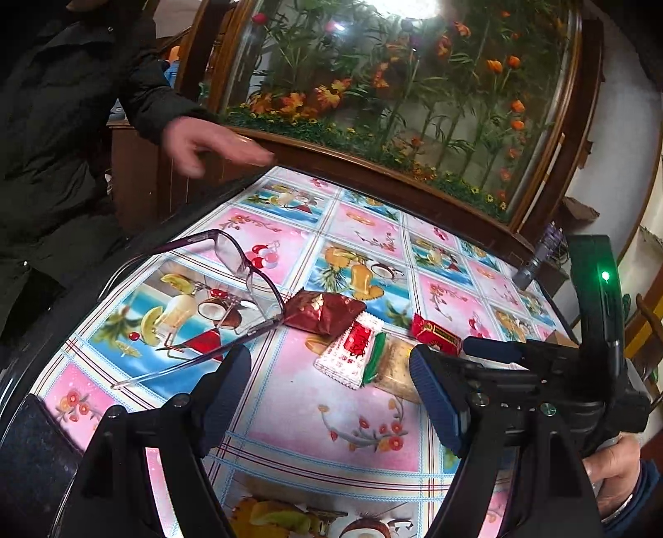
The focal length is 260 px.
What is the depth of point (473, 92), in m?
0.899
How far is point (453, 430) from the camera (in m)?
0.064
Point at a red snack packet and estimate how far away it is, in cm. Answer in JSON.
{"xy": [321, 313], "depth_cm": 19.9}
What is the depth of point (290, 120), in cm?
105.7
